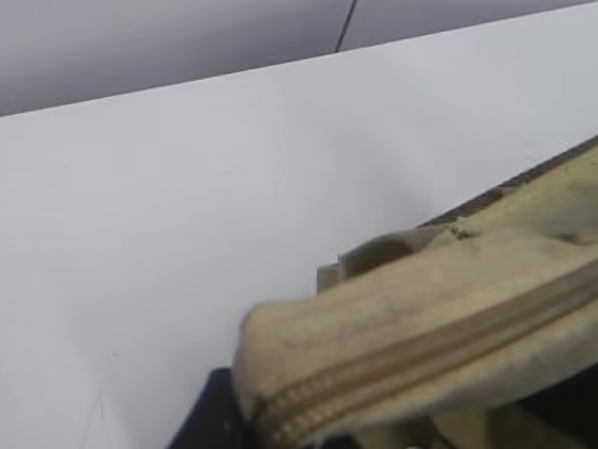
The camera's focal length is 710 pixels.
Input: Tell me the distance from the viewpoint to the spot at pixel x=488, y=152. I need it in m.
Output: The camera is 0.535 meters from the spot at pixel x=488, y=152.
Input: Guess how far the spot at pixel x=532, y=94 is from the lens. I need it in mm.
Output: 599 millimeters from the camera.
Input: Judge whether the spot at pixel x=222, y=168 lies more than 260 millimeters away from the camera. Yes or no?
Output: Yes.
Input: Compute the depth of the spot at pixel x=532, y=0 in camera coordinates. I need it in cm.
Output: 72.7 centimeters from the camera.
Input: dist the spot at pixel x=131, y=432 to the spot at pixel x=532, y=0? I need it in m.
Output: It's about 0.595 meters.
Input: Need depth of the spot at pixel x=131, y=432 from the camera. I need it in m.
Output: I'd say 0.329 meters.
